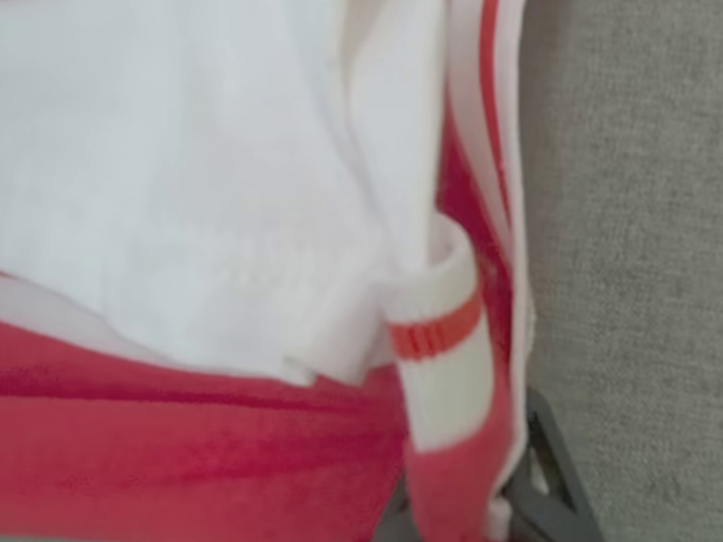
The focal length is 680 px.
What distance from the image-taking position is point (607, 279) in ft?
0.410

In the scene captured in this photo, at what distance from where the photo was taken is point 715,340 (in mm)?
116

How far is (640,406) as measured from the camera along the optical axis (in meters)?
0.117

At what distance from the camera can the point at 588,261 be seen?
0.416 ft

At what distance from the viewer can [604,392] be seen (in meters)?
0.120
